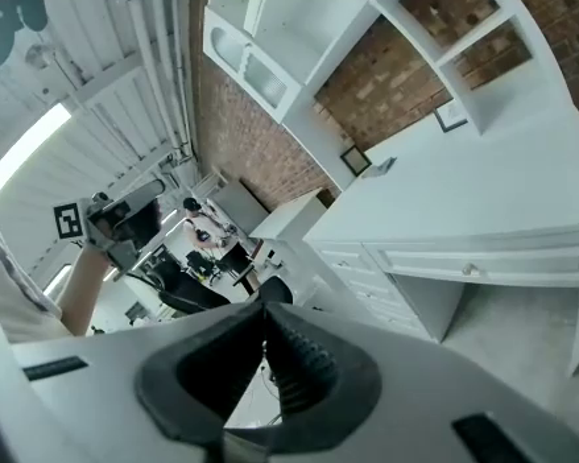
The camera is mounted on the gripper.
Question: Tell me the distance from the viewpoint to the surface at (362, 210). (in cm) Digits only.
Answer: 76.1

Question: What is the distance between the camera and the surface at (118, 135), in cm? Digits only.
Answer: 183.9

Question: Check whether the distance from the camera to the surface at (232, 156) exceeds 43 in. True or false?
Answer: true

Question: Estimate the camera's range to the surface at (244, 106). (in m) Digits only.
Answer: 1.532

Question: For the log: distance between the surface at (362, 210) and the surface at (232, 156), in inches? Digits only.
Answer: 88.2

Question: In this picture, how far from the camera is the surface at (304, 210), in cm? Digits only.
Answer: 161.7

